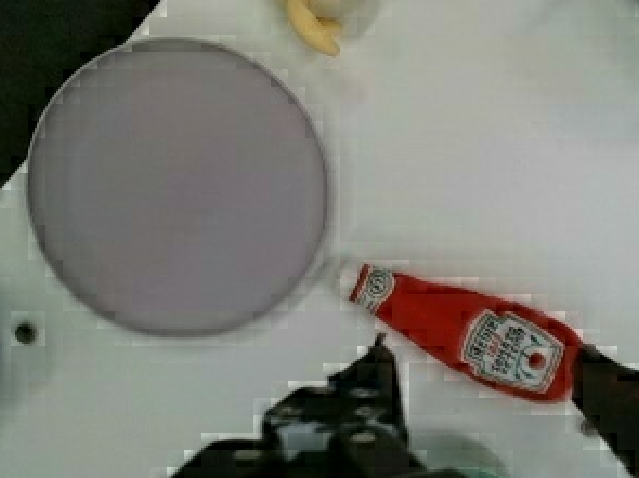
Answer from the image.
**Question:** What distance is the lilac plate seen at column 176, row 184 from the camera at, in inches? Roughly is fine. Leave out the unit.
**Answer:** 22

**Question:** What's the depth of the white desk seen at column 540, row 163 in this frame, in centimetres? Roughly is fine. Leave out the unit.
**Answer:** 57

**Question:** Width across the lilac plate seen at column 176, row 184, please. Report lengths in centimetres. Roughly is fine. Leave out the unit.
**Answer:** 23

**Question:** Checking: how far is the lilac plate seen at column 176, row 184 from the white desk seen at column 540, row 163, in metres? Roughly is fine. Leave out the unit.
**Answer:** 0.31

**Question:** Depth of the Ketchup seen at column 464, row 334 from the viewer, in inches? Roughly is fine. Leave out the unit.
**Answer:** 21

